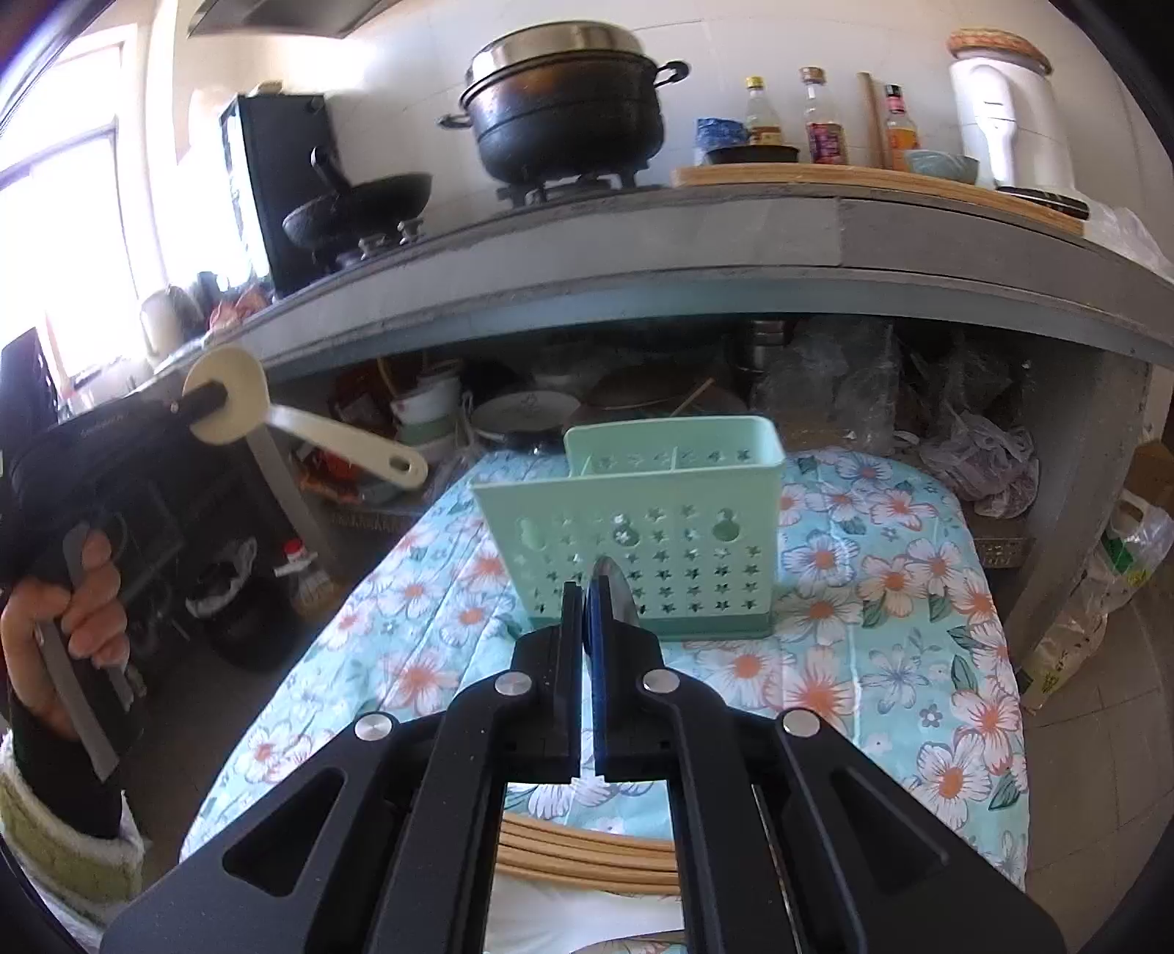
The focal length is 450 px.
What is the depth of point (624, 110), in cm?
41.7
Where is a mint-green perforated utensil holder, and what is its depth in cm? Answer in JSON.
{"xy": [646, 514], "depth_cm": 25.3}
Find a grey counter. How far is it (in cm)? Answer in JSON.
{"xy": [660, 243], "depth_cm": 32.0}
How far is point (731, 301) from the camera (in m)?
0.37
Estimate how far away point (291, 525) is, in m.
0.91
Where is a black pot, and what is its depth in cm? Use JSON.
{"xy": [565, 110], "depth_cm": 40.5}
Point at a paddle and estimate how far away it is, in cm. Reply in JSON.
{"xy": [330, 436], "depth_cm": 17.5}
